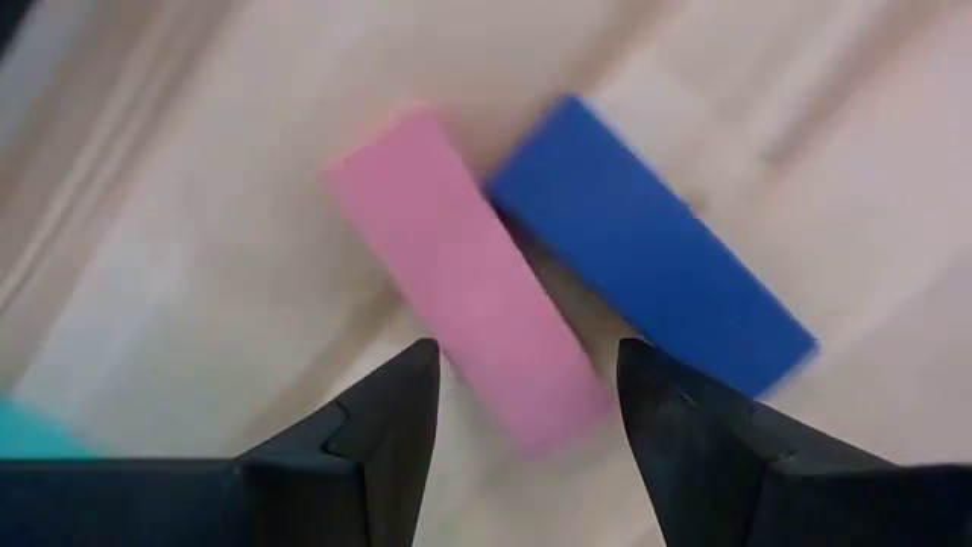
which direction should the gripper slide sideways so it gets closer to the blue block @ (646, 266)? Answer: Right
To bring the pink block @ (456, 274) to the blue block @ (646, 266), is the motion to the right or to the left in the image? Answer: Right
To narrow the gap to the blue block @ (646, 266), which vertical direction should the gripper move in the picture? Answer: Up
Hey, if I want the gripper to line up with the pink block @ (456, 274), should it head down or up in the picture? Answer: Up
